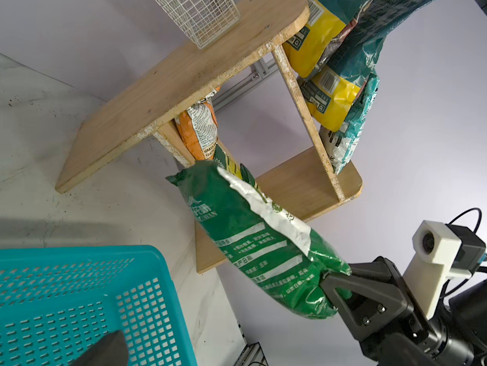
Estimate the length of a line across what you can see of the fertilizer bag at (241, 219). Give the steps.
Physical span ≈ 17.0 cm
Edge pixels: (183, 169), (320, 288)
Span in the image = √((320 − 183)² + (288 − 169)²) = 181 px
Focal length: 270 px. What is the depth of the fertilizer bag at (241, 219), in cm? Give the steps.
Distance = focal length × physical span / span in the image = 270 × 17.0 / 181 = 25.4 cm
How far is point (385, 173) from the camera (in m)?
0.739
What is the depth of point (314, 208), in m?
0.640
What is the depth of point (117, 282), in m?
0.446
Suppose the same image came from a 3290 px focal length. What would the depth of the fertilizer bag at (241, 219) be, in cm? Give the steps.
Distance = focal length × physical span / span in the image = 3290 × 17.0 / 181 = 309.0 cm
